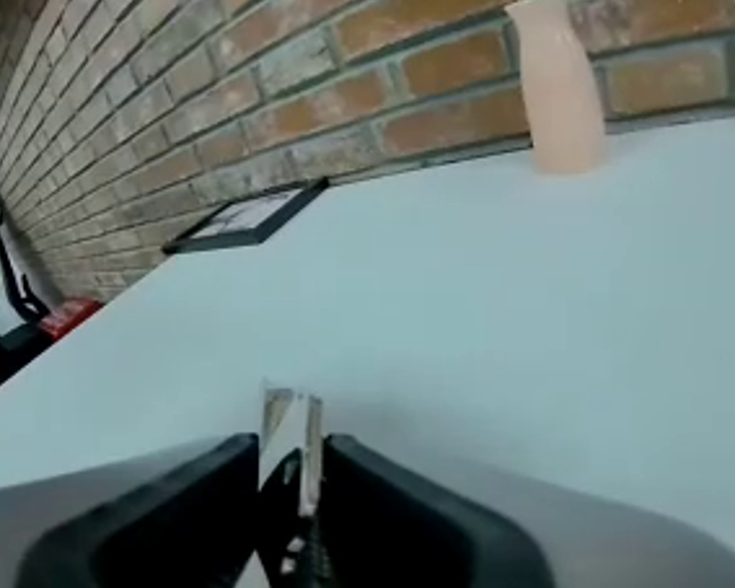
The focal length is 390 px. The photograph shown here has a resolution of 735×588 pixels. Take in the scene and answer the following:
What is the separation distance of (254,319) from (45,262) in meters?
1.746

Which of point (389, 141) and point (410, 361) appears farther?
point (389, 141)

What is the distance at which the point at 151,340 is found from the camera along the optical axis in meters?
0.293

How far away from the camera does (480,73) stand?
0.329 meters

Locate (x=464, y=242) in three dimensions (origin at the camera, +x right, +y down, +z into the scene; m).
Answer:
(0.064, -0.033, 0.258)

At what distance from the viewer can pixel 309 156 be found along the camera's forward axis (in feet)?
1.542

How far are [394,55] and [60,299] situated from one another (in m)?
1.880

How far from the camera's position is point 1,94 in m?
0.753

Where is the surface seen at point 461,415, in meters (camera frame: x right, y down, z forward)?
(0.037, 0.047, 0.153)

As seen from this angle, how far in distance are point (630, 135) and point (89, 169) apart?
3.277 feet

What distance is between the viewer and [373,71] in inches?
14.47

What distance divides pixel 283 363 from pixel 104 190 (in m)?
0.833

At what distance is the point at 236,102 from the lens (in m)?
0.462

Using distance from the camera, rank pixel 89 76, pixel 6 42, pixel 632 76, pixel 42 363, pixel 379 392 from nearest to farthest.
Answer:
pixel 379 392 < pixel 632 76 < pixel 42 363 < pixel 89 76 < pixel 6 42

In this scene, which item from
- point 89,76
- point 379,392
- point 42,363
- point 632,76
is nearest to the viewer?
point 379,392

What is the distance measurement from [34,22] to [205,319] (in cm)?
85.2

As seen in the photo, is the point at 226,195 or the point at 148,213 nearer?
the point at 226,195

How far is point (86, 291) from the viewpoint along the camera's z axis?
125.6cm

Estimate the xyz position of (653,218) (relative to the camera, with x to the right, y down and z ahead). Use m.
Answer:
(0.164, -0.037, 0.202)

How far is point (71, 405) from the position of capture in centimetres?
24.4

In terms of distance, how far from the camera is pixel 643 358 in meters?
0.141

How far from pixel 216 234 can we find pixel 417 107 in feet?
0.883

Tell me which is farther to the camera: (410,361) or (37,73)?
(37,73)
